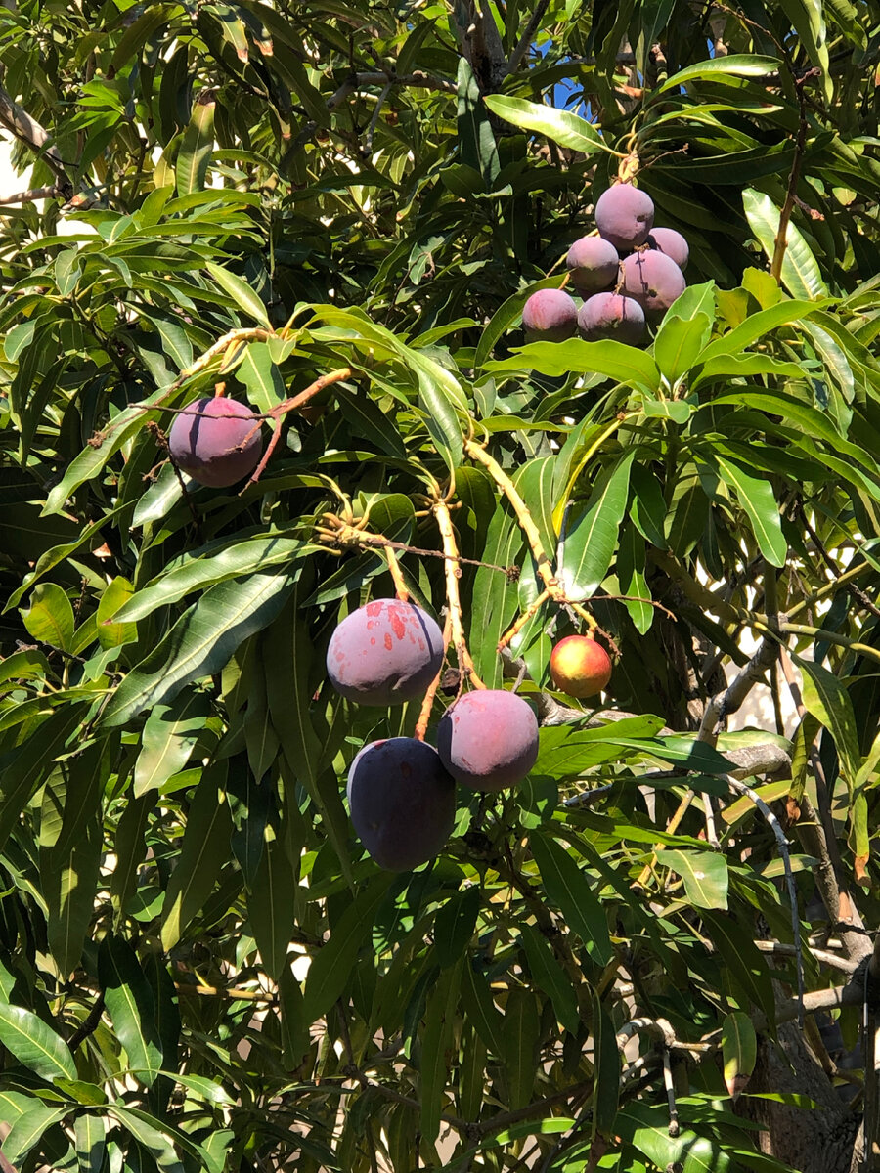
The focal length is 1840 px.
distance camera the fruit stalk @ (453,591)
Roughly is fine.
1.4 m
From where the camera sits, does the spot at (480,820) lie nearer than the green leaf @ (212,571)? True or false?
false
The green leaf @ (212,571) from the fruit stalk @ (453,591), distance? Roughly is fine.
0.3 m
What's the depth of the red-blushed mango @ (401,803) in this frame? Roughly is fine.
1.4 m
